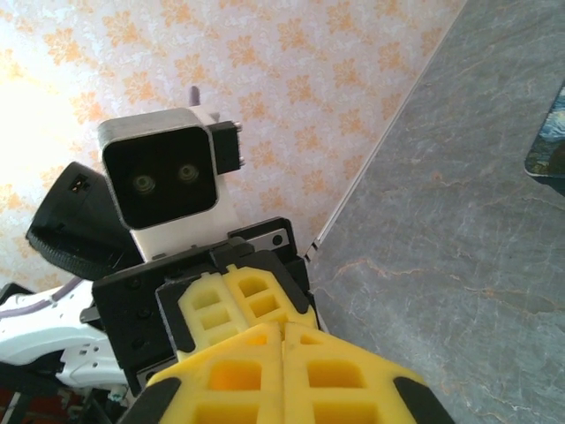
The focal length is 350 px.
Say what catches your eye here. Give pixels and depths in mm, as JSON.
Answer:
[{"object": "blue swirl-painted tin", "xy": [549, 142], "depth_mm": 259}]

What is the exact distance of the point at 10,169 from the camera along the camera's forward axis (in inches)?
23.30

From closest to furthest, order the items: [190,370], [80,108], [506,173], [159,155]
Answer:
1. [190,370]
2. [159,155]
3. [506,173]
4. [80,108]

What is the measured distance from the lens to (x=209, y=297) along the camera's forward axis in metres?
0.136

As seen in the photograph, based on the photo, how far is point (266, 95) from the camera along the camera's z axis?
645 millimetres

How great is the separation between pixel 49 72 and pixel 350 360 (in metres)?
0.679

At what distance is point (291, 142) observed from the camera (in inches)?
27.03

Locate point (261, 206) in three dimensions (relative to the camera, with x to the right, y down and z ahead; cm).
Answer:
(-5.1, -0.6, 71.9)

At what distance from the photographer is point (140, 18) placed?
56.1 centimetres

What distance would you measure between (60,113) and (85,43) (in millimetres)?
123

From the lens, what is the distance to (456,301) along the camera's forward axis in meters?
0.357

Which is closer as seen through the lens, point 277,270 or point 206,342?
point 206,342

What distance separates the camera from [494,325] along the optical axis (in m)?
0.313

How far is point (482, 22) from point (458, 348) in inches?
18.53

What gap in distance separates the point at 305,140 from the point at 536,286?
479 mm

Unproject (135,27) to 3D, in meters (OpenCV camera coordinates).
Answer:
(-0.248, -0.299, 0.564)

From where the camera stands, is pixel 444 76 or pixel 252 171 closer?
pixel 444 76

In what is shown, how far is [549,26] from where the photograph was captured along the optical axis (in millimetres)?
401
